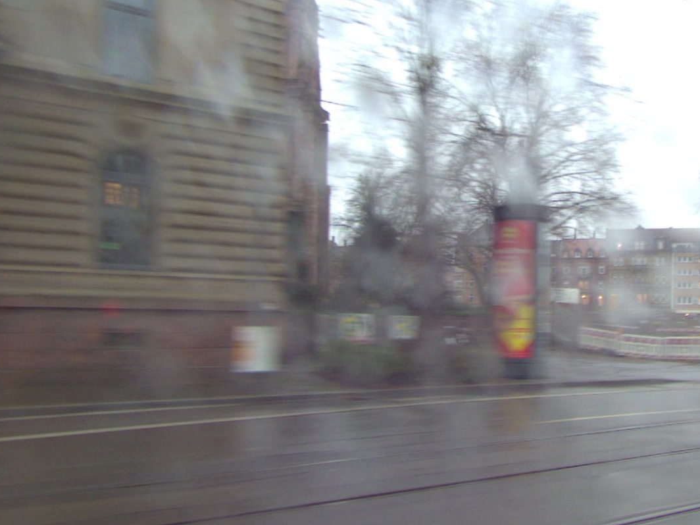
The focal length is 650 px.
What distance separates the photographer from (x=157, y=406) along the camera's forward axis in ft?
38.6

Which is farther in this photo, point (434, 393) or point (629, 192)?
point (629, 192)

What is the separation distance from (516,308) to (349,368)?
4889 millimetres

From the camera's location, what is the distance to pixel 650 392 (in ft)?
93.4

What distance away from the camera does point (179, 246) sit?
18394mm

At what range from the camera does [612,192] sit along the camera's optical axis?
37233mm

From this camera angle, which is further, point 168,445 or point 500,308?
point 168,445

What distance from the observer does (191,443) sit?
700 inches

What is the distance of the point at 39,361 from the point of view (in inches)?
660

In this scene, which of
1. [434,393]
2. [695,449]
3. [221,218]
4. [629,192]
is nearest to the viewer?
[695,449]

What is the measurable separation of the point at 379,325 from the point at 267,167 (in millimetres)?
7525

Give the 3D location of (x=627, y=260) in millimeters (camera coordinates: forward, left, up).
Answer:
(29608, -13314, 169)

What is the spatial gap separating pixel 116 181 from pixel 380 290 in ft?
34.8

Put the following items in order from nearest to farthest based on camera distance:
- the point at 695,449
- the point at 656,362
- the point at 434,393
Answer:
the point at 695,449
the point at 434,393
the point at 656,362

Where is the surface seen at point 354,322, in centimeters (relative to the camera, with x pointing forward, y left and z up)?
(2318, -19, -206)

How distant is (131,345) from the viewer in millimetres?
18000

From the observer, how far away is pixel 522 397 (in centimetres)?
1590

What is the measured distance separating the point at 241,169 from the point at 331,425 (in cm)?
763

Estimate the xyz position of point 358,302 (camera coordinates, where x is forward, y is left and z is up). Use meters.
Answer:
(24.84, -0.39, -1.45)

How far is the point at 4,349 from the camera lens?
16551 millimetres

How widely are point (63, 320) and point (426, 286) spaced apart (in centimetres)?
901

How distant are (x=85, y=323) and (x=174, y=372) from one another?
2398 mm

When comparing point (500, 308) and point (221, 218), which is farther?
point (221, 218)
